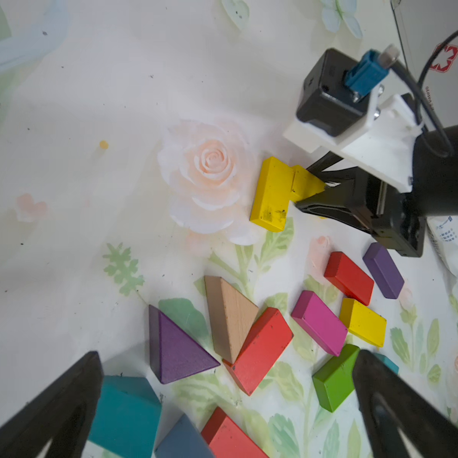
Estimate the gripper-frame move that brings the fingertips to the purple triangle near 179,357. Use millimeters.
It's 33 millimeters to the left, 57 millimeters down and 46 millimeters forward in the gripper's frame.
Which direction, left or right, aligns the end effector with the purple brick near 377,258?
For the purple brick near 377,258, it's right.
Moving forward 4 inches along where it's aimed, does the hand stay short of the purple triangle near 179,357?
nope
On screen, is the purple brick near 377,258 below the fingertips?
Nope.
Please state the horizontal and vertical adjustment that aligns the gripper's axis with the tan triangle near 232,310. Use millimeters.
To line the gripper up with the tan triangle near 232,310 in its own frame, it should move 1 millimeter to the right and 49 millimeters down.
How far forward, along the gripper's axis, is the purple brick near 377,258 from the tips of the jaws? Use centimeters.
19.0 centimeters ahead.
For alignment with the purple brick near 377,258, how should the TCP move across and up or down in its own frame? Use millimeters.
To line the gripper up with the purple brick near 377,258 in its own frame, it should move 174 millimeters to the right and 85 millimeters down.
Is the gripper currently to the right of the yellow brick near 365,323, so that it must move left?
nope
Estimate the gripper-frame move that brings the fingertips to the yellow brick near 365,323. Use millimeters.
Measured from the fingertips in the gripper's frame, the yellow brick near 365,323 lies 145 millimeters to the right, 129 millimeters down and 138 millimeters forward.
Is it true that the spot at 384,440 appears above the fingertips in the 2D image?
Nope.
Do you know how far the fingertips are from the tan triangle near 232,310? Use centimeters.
The gap is 9.1 centimeters.
